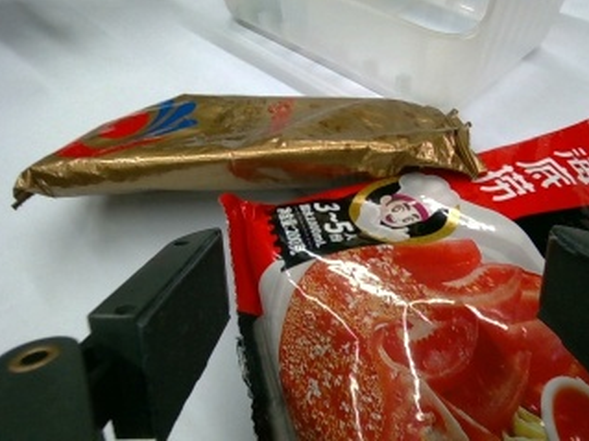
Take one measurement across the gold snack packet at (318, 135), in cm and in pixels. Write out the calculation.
Actual size ≈ 17.1 cm
Edge pixels: (51, 153), (468, 126)
Apparent size = √((468 − 51)² + (153 − 126)²) = 418 px
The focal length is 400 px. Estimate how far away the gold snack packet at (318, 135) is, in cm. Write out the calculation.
Depth = focal length × actual size ÷ apparent size = 400 × 17.1 ÷ 418 = 16.4 cm
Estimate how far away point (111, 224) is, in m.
0.193
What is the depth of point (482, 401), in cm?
10.5
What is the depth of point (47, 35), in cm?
31.1
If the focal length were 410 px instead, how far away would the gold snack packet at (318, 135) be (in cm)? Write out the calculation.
Depth = focal length × actual size ÷ apparent size = 410 × 17.1 ÷ 418 = 16.8 cm
